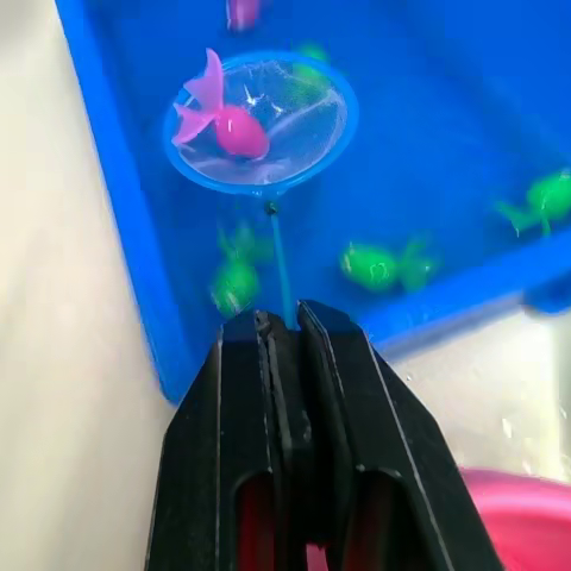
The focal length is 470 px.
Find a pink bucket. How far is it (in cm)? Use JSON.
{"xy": [546, 526], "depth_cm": 10.6}
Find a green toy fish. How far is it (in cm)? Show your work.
Location: (554, 195)
Edge pixels: (534, 183), (555, 220)
Apparent size = √((555 − 534)² + (220 − 183)²) = 43 px
Real size ≈ 1.9 cm
Distance from the camera = focal length × real size ÷ apparent size = 470 × 1.9 ÷ 43 = 20.8 cm
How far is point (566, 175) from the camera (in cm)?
19.9
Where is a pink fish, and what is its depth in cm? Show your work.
Location: (239, 133)
Edge pixels: (172, 141), (231, 105)
Apparent size = √((231 − 172)² + (141 − 105)²) = 69 px
Real size ≈ 2.7 cm
Distance from the camera = focal length × real size ÷ apparent size = 470 × 2.7 ÷ 69 = 18.4 cm
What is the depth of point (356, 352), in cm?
7.0
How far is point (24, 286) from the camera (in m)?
0.236
